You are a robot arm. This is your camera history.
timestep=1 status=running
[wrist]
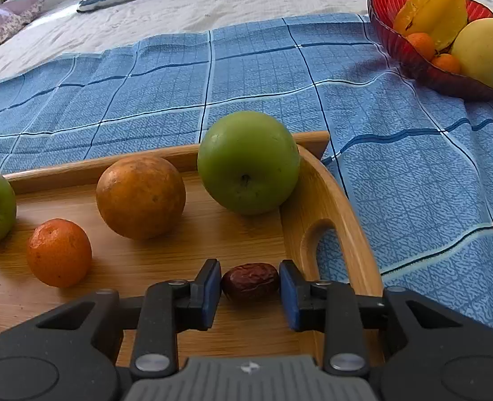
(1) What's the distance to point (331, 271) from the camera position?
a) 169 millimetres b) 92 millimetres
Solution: a)
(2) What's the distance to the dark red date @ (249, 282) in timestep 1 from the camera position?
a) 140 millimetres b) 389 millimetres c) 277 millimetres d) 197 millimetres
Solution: a)
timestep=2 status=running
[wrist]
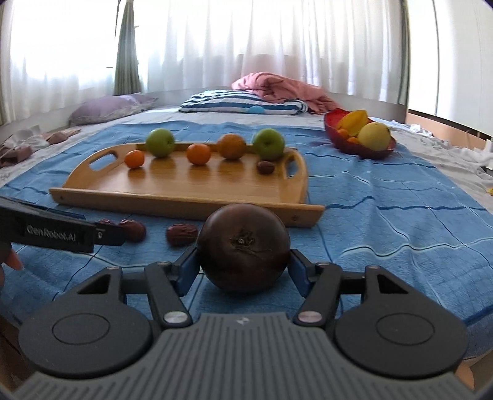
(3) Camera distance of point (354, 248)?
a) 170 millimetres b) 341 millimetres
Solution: a)
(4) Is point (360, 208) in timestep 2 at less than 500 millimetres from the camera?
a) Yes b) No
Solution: a)
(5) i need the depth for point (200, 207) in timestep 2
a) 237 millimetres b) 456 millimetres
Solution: a)
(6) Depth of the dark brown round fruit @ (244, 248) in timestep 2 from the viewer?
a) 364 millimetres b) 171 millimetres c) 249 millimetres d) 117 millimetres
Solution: d)
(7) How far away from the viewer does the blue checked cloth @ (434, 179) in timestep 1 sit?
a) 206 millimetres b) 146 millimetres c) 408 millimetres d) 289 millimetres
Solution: a)
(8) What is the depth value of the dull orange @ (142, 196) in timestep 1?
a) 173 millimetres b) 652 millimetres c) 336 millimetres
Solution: a)
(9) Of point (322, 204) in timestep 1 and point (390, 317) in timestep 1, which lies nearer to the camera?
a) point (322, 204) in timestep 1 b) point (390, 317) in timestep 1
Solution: b)
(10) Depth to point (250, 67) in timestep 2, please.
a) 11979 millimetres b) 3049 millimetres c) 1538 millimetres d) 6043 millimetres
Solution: c)
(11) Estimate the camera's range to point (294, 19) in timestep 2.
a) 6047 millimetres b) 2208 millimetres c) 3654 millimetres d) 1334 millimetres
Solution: d)
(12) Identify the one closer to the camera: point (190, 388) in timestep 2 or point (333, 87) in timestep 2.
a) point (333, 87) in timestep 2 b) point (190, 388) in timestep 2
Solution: b)
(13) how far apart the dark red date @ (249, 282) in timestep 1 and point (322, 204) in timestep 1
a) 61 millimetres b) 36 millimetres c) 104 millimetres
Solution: a)
